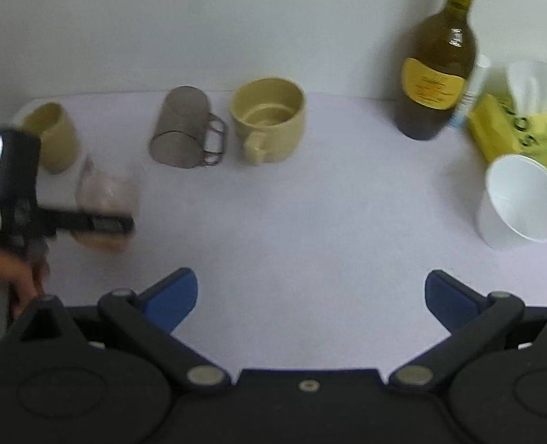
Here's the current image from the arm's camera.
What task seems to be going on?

Handling cups on a table

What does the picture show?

A pale tabletop holds several cups and mugs, a dark bottle and a yellow pack, with a black gripper in front and a blurry hand holding a black device at the left.

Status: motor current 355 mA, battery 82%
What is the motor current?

The motor current is 355 mA.

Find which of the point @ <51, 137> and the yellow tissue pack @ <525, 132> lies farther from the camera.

The point @ <51, 137>, it's more distant.

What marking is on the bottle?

A yellow label

